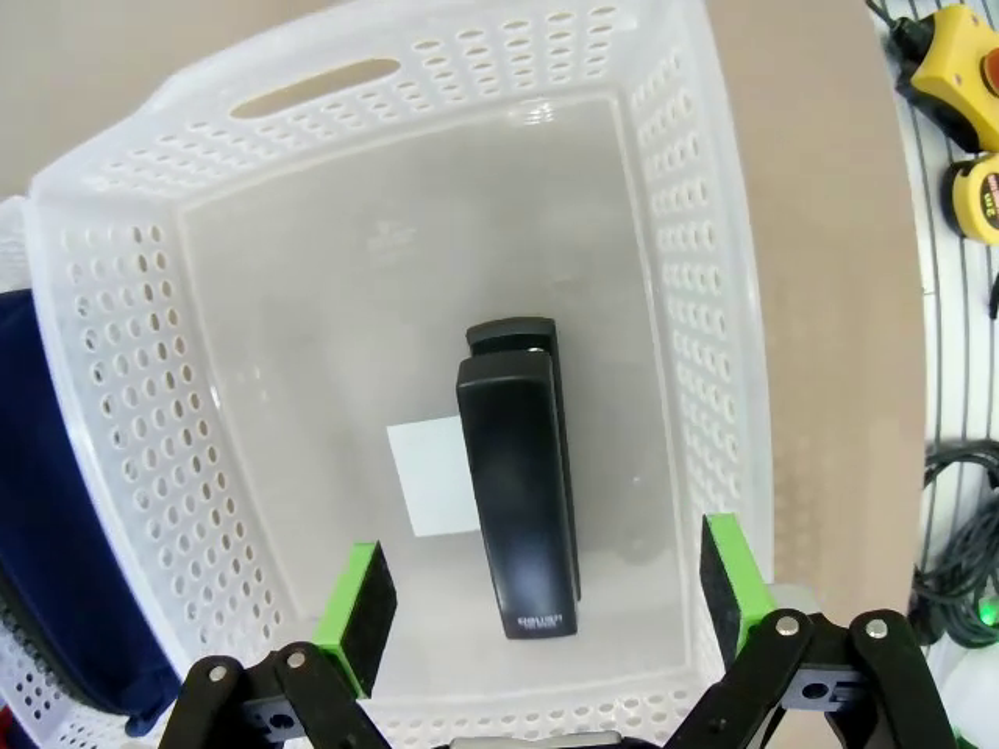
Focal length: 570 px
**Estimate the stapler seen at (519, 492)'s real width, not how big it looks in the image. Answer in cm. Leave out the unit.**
3

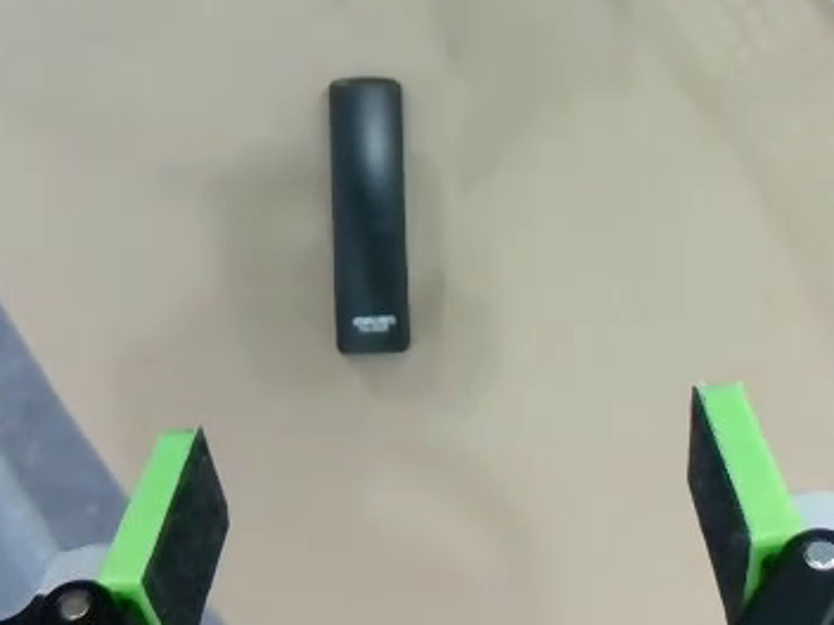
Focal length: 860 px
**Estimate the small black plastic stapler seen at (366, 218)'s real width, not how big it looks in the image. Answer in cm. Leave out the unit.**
3

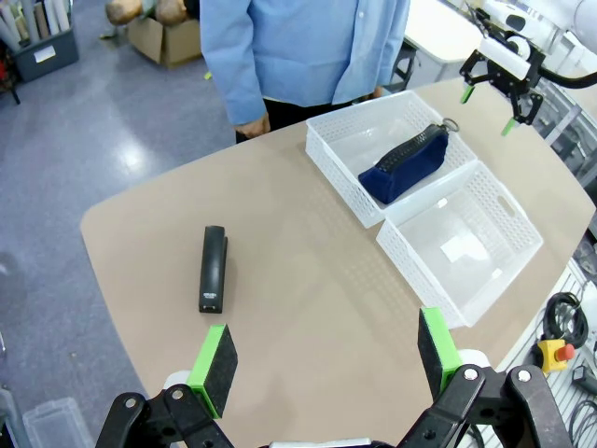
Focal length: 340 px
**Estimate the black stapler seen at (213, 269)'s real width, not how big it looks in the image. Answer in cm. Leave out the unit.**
3

